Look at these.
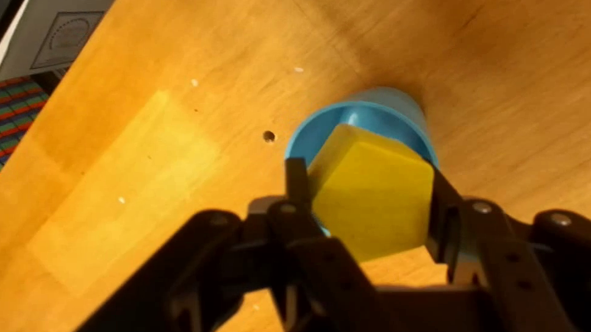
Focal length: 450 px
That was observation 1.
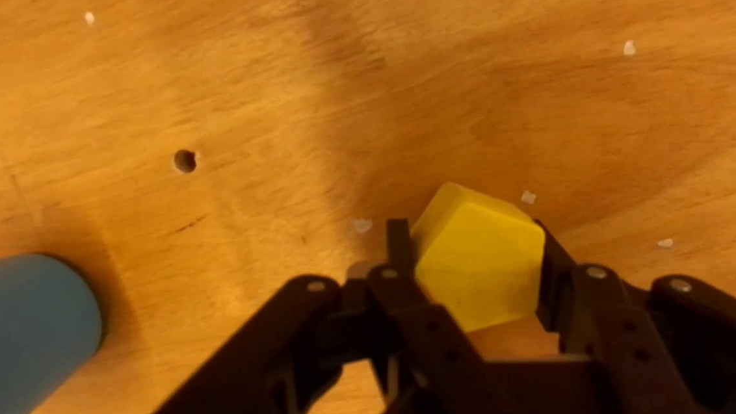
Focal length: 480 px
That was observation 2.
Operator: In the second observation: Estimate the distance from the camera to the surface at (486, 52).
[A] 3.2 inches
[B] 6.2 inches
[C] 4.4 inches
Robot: B
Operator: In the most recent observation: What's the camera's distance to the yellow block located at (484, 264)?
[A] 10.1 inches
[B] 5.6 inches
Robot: B
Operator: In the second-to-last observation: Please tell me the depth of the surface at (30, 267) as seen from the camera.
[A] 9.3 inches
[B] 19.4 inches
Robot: B
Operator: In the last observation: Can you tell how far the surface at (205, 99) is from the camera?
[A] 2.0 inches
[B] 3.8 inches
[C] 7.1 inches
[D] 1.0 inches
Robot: C
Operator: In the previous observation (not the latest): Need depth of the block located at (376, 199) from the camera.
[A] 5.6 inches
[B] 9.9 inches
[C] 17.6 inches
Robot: A
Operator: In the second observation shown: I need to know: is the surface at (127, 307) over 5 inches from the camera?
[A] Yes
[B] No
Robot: A
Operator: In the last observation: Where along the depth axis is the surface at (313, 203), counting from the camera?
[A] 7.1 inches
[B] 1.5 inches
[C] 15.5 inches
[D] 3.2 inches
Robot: A
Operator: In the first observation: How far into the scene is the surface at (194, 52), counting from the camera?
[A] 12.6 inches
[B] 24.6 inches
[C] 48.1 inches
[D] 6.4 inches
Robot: A
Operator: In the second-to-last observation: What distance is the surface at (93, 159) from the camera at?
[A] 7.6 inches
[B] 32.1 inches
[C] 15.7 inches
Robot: C
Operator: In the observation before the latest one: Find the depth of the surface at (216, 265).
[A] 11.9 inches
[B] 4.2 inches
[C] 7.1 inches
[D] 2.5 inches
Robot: B
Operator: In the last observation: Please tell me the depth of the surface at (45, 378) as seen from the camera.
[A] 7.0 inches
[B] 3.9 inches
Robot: A
